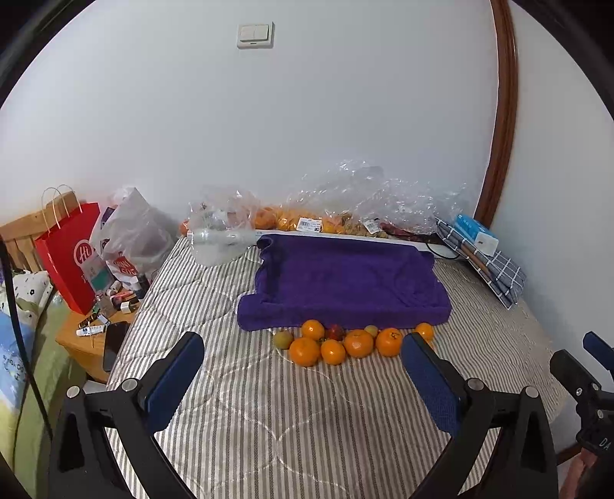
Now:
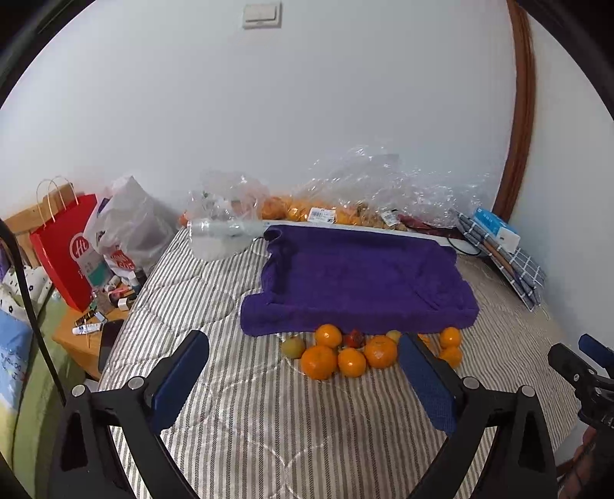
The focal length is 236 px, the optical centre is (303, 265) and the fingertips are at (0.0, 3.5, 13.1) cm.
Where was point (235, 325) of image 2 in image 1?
[233, 322]
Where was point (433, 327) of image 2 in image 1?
[408, 323]
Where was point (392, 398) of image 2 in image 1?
[369, 382]
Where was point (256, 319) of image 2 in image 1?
[250, 316]
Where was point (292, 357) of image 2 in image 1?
[282, 347]
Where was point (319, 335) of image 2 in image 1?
[305, 329]
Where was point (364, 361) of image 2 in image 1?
[343, 350]
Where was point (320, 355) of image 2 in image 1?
[305, 346]
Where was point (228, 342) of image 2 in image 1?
[227, 336]
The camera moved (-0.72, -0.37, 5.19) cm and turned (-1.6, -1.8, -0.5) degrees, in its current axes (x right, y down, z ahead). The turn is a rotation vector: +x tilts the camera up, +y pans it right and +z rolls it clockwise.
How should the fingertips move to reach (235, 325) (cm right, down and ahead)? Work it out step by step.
In image 1: (233, 322)
Lens distortion: small
Without the rotation = (233, 322) rotated by (1.6, 1.8, 0.5) degrees = (241, 314)
Shift in y = 314 − 325 = -11 px
Pixels from centre = 314 − 265 = 49 px
Depth = (focal length × move down − pixels from centre × move ahead) ÷ shift = (236 × (-0.37) − 49 × 5.19) ÷ (-11) = (-87.32 − 254.31) ÷ (-11) = -341.63 ÷ (-11) = 31.1 cm
Right of the camera ≈ -9.4 cm
Down from the camera ≈ 8.3 cm
From the fingertips = (right, down, depth) − fingertips = (-9.4, 8.3, 31.1) − (0.0, 3.5, 13.1) = (-9.4, 4.8, 18.0) cm
Between the fingers? no
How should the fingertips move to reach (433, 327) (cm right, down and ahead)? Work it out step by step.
In image 1: (408, 323)
Lens distortion: too large to triangulate
Depth ≈ 29.6 cm
Right of the camera ≈ 18.7 cm
Down from the camera ≈ 8.9 cm
From the fingertips = (right, down, depth) − fingertips = (18.7, 8.9, 29.6) − (0.0, 3.5, 13.1) = (18.7, 5.4, 16.5) cm
Between the fingers? no
